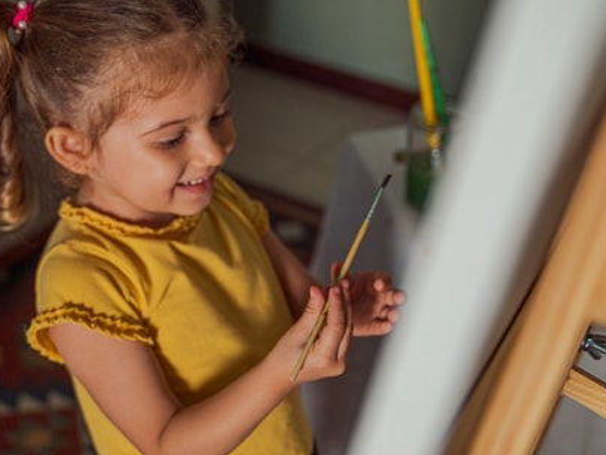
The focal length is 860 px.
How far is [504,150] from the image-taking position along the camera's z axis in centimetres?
27

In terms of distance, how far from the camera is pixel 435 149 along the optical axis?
116cm

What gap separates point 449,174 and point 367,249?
995 millimetres

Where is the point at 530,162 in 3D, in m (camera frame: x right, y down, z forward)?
(0.07, -0.02, 0.28)

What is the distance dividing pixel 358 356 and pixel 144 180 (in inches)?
21.4

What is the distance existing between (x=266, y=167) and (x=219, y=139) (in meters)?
1.37

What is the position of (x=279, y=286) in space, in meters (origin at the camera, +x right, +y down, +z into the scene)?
(-0.02, 0.06, 0.91)

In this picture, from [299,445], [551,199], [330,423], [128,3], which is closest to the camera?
[551,199]

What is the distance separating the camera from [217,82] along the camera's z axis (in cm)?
76

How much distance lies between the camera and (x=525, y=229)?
12.1 inches

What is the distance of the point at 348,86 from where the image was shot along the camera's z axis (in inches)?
99.3

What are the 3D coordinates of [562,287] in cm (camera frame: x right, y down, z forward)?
(10, 2, 34)

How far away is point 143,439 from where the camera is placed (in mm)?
717

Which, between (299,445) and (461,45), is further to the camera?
(461,45)

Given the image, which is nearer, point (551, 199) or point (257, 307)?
point (551, 199)

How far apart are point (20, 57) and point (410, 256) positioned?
1.80ft

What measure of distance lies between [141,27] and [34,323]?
0.88ft

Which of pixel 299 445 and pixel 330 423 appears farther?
pixel 330 423

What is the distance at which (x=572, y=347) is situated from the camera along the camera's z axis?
364 mm

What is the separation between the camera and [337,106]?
2476 millimetres

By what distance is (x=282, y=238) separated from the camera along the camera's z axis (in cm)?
189

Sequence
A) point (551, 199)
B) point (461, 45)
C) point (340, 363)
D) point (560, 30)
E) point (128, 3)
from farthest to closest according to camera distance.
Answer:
point (461, 45), point (128, 3), point (340, 363), point (551, 199), point (560, 30)

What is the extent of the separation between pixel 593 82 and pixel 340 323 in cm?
35
